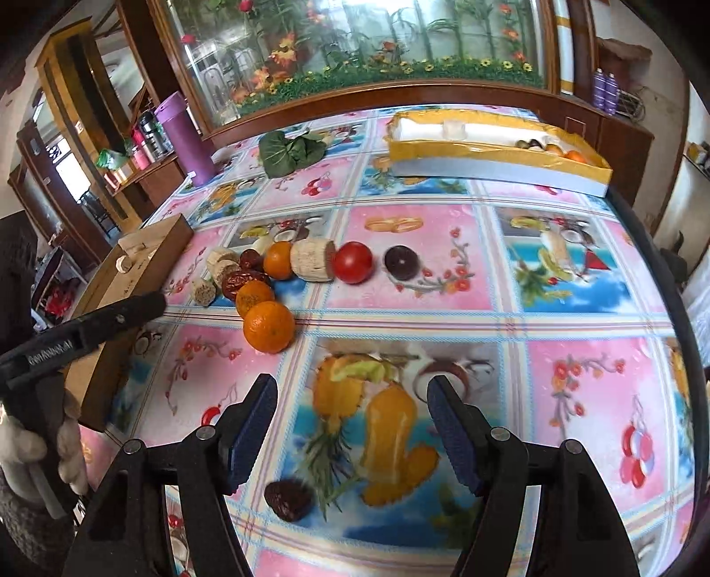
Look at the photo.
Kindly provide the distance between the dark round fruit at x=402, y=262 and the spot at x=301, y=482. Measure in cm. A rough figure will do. Straight line: 16 centimetres.
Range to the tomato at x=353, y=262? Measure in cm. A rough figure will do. That's 20 centimetres.
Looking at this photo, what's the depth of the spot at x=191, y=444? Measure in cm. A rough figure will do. About 6 centimetres from the camera.
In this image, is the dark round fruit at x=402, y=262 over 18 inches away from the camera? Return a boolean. False
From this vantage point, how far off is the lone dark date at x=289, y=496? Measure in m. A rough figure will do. About 0.13 metres from the camera.
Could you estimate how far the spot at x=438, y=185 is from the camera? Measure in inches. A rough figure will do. Roughly 11 inches from the viewpoint.
